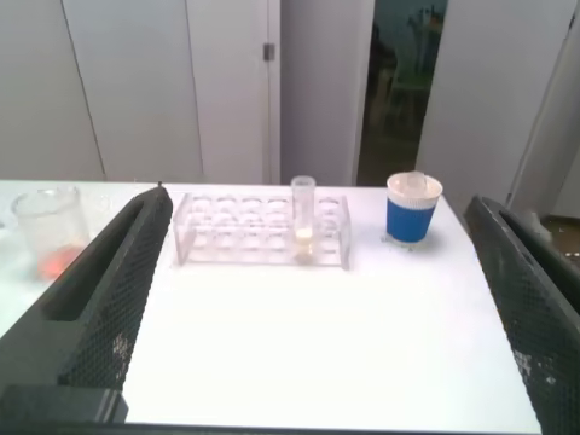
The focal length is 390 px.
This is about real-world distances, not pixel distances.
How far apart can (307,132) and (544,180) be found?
3.626ft

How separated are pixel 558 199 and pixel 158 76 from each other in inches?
73.44

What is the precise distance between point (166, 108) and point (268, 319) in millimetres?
1148

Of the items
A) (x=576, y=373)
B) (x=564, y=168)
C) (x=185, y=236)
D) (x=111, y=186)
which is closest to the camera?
(x=576, y=373)

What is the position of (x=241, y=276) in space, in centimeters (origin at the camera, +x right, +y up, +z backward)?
(-6.6, -7.9, -52.5)

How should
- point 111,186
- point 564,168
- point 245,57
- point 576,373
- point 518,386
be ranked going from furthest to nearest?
point 564,168
point 245,57
point 111,186
point 518,386
point 576,373

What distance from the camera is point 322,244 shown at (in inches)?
21.92

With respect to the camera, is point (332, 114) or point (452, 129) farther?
point (452, 129)

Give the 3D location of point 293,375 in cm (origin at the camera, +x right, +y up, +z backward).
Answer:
(0.3, -16.0, -39.7)

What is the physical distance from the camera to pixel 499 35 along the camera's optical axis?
1.345 metres

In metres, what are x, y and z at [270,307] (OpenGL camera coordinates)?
(-0.024, -0.109, -0.476)

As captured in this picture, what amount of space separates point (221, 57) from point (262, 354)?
3.308 feet

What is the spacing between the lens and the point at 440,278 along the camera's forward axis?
0.524 m

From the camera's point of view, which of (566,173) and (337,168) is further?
(566,173)

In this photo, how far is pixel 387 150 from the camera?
2.638m

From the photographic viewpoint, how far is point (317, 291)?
1.646 feet

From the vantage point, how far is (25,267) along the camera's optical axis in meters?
0.535

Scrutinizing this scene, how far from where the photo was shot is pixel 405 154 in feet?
8.538

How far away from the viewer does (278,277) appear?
523 millimetres

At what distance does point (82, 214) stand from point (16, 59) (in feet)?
3.559

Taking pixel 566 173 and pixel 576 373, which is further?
pixel 566 173

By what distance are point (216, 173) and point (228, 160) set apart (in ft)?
0.386

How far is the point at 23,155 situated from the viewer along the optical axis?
4.586 feet
